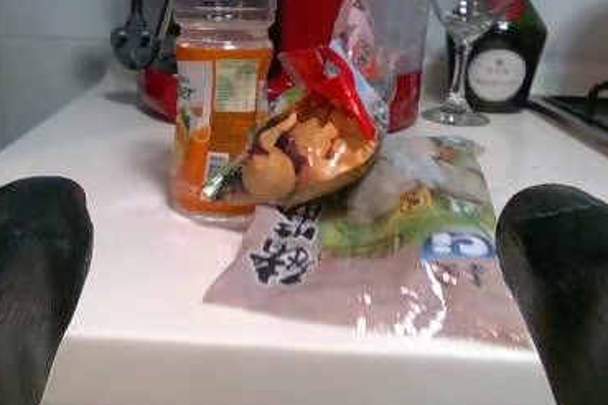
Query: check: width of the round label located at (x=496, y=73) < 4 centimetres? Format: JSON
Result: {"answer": false}
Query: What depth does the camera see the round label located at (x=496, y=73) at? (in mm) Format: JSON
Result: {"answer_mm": 707}
